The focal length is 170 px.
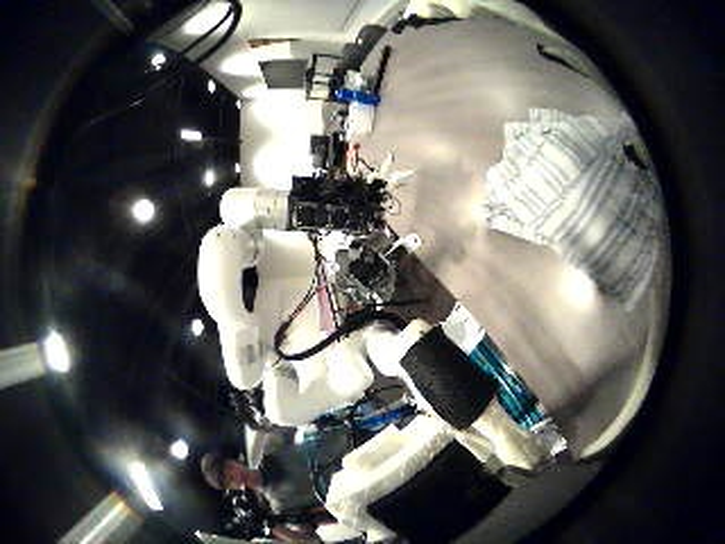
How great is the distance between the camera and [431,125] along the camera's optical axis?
41.3cm

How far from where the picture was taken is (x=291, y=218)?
24.7cm

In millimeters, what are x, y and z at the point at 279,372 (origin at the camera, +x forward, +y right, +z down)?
(337, -179, 245)

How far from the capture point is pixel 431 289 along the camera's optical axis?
5.213ft

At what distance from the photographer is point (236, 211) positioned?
23.4 centimetres

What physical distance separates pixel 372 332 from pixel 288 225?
36.1 cm

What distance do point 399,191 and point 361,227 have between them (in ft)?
1.600

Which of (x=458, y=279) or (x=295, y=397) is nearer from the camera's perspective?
(x=295, y=397)

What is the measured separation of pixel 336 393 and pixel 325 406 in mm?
44

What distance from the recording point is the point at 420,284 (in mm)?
1764

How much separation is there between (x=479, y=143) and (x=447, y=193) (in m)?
0.161

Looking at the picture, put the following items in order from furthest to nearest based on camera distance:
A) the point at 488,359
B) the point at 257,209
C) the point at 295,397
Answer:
1. the point at 488,359
2. the point at 295,397
3. the point at 257,209

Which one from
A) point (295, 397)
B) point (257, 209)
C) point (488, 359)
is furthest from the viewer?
point (488, 359)

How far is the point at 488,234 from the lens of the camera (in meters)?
0.320

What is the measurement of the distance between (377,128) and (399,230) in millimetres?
607

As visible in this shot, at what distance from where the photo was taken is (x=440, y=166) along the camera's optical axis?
0.424 meters

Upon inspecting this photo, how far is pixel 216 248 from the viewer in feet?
0.731

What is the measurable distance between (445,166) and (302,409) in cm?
71.3

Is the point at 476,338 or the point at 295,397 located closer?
the point at 295,397

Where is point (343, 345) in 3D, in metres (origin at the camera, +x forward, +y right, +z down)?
(0.447, -0.038, 0.216)

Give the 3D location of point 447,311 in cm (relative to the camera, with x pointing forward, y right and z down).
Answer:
(139.5, 80.9, 39.5)

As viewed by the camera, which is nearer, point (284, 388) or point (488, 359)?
point (284, 388)

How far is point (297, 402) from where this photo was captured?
11.93 inches
